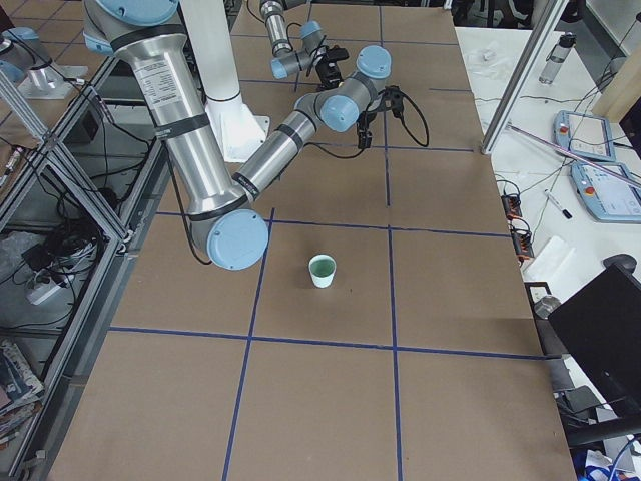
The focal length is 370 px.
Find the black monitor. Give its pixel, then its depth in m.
(597, 329), 0.839 m
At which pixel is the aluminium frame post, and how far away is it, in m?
(550, 17), 1.016 m
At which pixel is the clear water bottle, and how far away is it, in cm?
(559, 53), 181.4 cm
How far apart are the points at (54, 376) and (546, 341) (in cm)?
197.1
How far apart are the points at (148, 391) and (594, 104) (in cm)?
217.6
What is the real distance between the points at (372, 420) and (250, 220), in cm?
59.1
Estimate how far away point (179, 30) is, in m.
0.577
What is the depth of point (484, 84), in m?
1.888
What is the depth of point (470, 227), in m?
1.242
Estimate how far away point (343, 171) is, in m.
1.389
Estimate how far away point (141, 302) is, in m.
1.085
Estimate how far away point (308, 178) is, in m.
1.368
